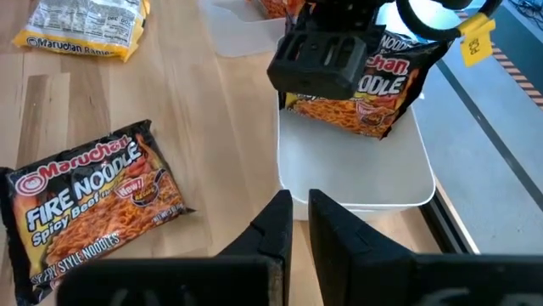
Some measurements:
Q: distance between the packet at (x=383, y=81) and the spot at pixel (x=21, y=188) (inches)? Around 13.5 inches.
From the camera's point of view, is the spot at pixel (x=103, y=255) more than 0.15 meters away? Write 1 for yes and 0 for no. 1
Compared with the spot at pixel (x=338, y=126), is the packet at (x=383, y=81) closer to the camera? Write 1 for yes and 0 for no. 1
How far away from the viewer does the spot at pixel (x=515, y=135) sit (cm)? It's roughly 156.6 centimeters from the lens.
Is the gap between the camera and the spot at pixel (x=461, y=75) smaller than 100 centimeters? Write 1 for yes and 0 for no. 0
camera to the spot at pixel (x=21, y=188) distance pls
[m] Close to 0.239 meters.
